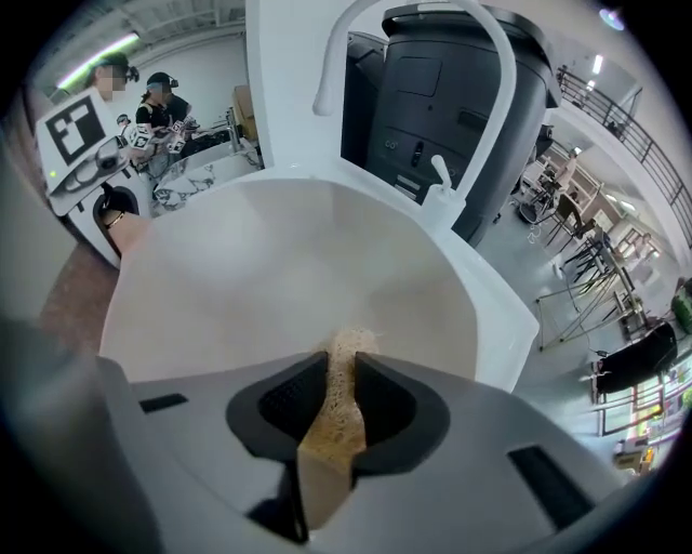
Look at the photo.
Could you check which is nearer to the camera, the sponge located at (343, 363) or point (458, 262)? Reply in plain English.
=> It's the sponge located at (343, 363).
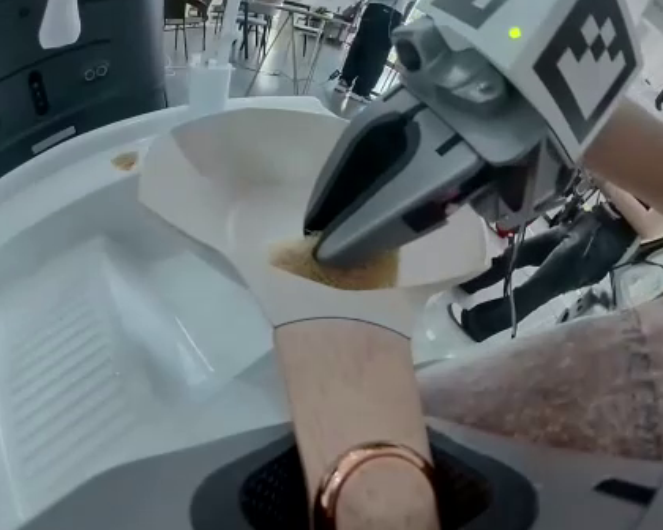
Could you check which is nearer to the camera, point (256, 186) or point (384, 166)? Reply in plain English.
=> It's point (384, 166).
